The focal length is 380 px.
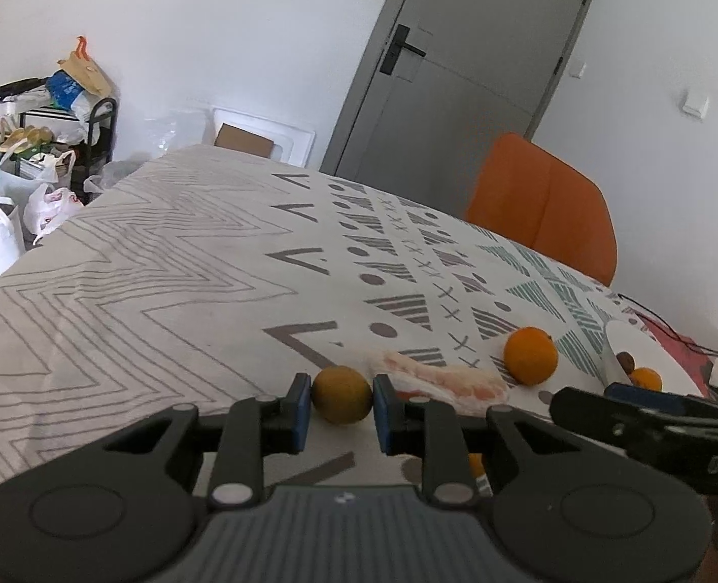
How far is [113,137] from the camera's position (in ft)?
4.558

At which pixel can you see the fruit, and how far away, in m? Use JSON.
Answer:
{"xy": [341, 394], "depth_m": 0.140}

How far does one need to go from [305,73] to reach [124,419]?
1.599 metres

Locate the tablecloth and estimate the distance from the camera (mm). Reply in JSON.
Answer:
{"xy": [155, 270], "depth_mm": 198}

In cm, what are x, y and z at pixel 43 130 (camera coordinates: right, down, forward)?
(-142.1, -74.5, 114.3)

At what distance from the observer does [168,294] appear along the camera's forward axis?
18.6 cm

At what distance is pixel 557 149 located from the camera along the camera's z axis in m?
1.434

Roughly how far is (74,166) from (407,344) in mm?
1634

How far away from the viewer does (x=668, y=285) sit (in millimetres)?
845

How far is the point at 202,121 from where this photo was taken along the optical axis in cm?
130.8

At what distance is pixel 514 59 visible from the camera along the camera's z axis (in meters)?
1.394

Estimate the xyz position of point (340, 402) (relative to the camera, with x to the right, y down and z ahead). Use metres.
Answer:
(-0.007, 0.043, 0.140)

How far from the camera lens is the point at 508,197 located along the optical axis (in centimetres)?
72.7

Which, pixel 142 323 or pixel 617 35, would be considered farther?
pixel 617 35

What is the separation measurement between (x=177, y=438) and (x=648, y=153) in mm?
1457

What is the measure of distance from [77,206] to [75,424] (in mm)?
1301

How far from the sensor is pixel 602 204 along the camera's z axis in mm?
807

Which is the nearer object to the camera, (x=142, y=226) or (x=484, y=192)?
(x=142, y=226)
